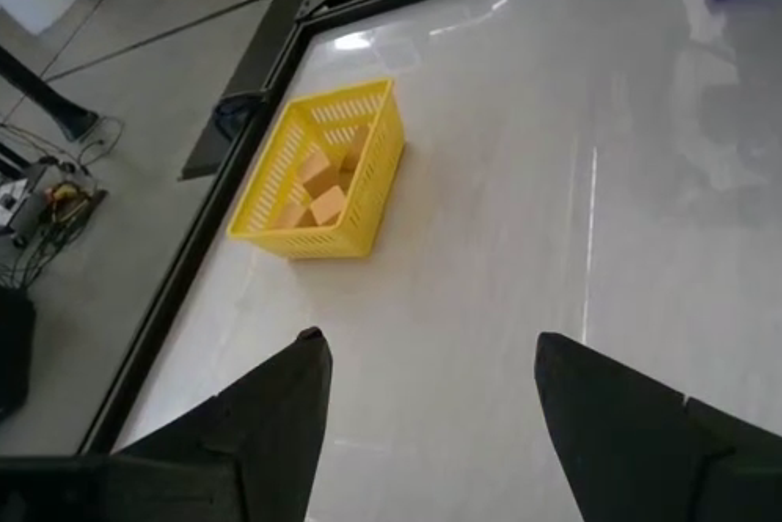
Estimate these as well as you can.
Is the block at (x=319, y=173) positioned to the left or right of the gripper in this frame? left
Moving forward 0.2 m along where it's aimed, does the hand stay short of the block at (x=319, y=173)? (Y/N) Y
